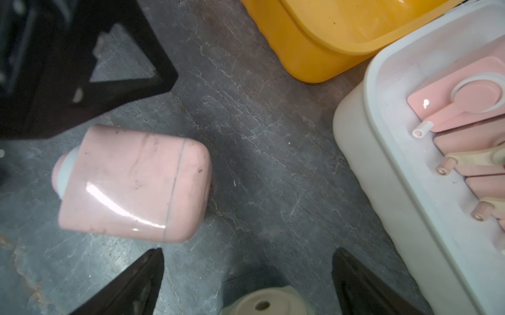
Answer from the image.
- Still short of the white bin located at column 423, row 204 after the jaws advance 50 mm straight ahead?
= no
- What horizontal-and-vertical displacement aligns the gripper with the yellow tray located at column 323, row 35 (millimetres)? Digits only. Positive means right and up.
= [57, 105]
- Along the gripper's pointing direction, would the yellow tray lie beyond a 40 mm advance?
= yes
